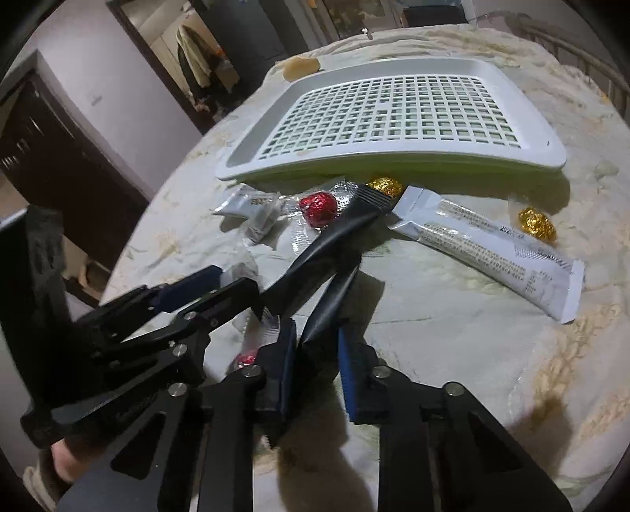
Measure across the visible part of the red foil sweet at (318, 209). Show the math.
Physical span ≈ 2.4 cm
Endpoints: (304, 216), (336, 201)
Apparent span = sqrt((336 - 304)^2 + (216 - 201)^2) = 35 px
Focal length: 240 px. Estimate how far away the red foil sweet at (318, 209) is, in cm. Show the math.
Distance = focal length * physical span / apparent span = 240 * 2.4 / 35 = 16.5 cm
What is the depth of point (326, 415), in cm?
10.2
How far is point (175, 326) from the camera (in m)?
0.10
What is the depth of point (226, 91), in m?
2.65
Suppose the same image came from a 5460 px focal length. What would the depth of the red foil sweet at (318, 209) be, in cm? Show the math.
Distance = focal length * physical span / apparent span = 5460 * 2.4 / 35 = 374.4 cm
